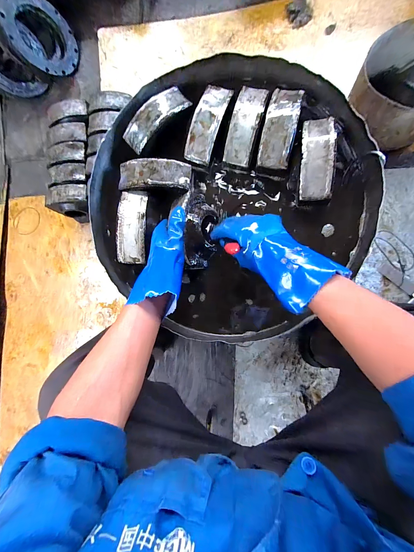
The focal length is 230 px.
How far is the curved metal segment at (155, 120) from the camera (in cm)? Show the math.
Edge pixels: (126, 143), (180, 91)
True span ~ 16.2 cm
Span in the image = sqrt((180 - 126)**2 + (143 - 91)**2) = 75 px
Distance = focal length * true span / span in the image = 230 * 16.2 / 75 = 49.7 cm
